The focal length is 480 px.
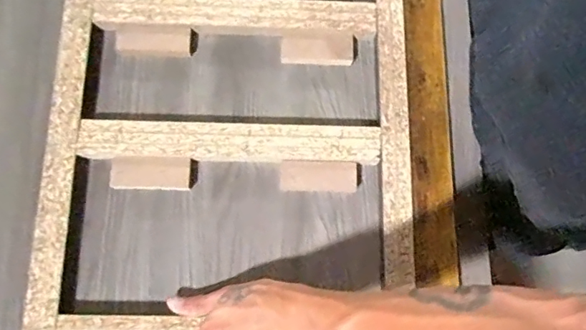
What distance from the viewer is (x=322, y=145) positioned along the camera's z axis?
0.505 m

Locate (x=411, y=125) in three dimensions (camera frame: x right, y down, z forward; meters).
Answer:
(0.129, -0.043, 0.523)

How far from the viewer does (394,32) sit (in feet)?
1.773

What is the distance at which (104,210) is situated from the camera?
1.643 feet

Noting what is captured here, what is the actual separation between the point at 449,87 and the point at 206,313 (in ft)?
1.146

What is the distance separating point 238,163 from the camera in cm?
51.5

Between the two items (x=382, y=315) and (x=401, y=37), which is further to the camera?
(x=401, y=37)

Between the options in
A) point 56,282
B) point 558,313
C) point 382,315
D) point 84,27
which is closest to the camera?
point 558,313

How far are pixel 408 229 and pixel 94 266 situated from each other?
0.322 m

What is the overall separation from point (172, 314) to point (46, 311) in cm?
11.6

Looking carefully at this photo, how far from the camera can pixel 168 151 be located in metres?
0.493

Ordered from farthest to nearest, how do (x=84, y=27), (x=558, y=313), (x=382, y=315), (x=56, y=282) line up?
(x=84, y=27) → (x=56, y=282) → (x=382, y=315) → (x=558, y=313)

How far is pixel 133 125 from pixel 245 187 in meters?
0.132

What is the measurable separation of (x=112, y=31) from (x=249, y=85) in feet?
0.520

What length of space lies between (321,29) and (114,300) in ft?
1.176

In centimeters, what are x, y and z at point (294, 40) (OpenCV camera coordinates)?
(0.1, -13.9, 53.7)

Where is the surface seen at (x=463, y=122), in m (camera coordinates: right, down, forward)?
(0.187, -0.047, 0.527)

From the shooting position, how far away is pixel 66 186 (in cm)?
47.6

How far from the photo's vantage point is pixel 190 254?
0.495 meters

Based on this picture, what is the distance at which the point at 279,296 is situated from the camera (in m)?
0.434

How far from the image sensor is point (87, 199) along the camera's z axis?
0.500m

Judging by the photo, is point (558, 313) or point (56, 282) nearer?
point (558, 313)

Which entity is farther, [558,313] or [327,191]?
[327,191]
